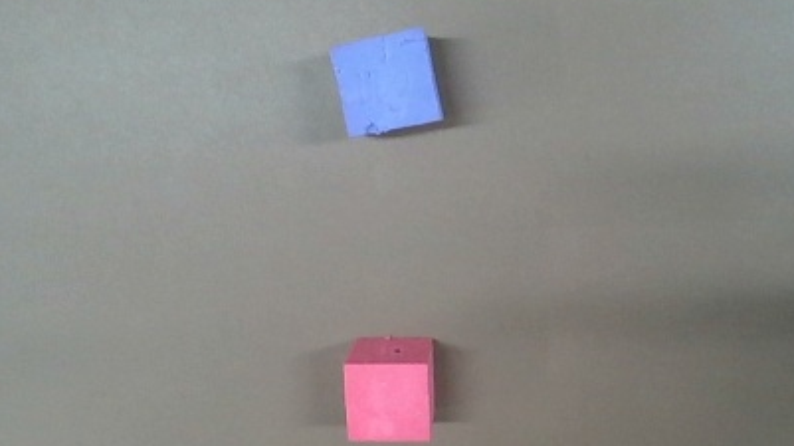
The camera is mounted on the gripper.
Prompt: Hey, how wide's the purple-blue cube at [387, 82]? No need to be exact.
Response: 3 inches

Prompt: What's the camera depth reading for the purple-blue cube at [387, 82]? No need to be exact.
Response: 19 inches

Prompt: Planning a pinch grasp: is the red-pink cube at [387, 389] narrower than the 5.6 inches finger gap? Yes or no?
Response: yes

